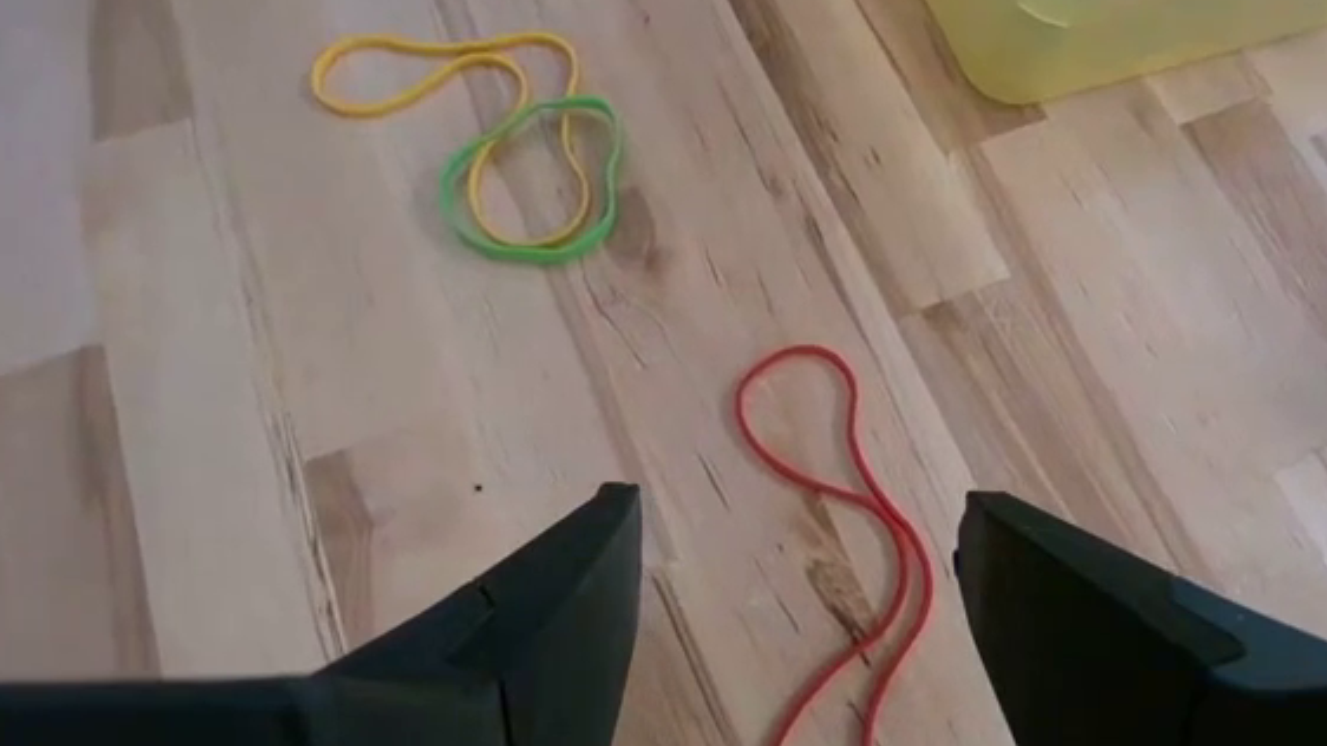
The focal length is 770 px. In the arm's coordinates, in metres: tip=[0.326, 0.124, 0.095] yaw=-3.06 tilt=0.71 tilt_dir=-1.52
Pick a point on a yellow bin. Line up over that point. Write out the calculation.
Yellow bin: pixel (1061, 24)
Where the gripper would land: (767, 579)
Gap right in the image ≈ 0.085 m
Gap up in the image ≈ 0.154 m
Image right, in the arm's axes = (cos(yaw), sin(yaw)) = (cos(-3.06), sin(-3.06)) = (-0.997, -0.082)
Image up, in the arm's axes = (-sin(yaw), cos(yaw)) = (0.082, -0.997)
Move = gap right * image right + gap up * image up = 0.085 * (-0.997, -0.082) + 0.154 * (0.082, -0.997) = (-0.072, -0.161) m
Goal = tip + move = (0.326, 0.124) + (-0.072, -0.161) = (0.254, -0.037) m
Distance to move = sqrt((-0.072)^2 + (-0.161)^2) = 0.176 m
Lined up to begin with (within 0.02 m)? 0.176 >= 0.02, so no
